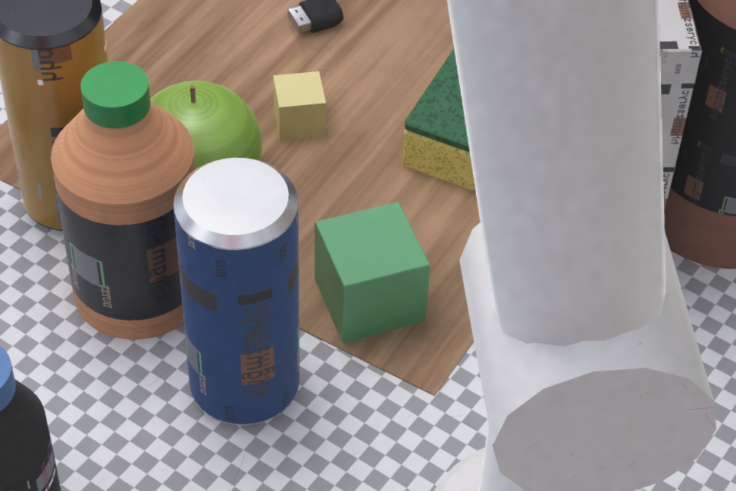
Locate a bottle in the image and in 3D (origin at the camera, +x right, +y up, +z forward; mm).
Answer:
(122, 204), at (-111, 18, 753)

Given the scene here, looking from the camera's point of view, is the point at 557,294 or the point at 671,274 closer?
the point at 557,294

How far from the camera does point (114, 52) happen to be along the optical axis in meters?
0.966

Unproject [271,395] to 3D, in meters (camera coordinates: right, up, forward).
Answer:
(-0.045, -0.070, 0.779)

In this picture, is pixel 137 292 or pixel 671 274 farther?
pixel 137 292

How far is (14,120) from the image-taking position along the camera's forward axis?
2.687 feet

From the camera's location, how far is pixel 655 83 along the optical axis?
0.504 m

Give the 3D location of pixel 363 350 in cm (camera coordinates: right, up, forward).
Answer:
(-0.2, -5.2, 82.5)

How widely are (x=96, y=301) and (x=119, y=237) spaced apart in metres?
0.054

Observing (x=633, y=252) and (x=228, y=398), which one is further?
(x=228, y=398)

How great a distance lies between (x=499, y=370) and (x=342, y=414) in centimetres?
22.4

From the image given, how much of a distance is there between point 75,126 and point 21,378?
0.438ft

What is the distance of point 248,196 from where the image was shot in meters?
0.710

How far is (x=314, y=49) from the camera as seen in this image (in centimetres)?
97.2

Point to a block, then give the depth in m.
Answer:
(371, 271), 0.801 m

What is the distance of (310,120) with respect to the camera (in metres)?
0.914

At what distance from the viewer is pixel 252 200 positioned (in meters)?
0.709

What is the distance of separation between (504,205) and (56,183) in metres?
0.306

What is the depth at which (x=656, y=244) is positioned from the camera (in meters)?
0.555
